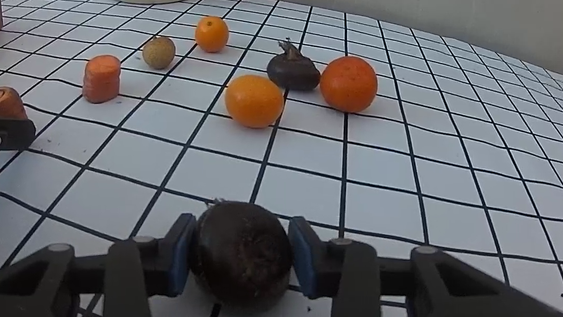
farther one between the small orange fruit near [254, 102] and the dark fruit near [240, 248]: The small orange fruit
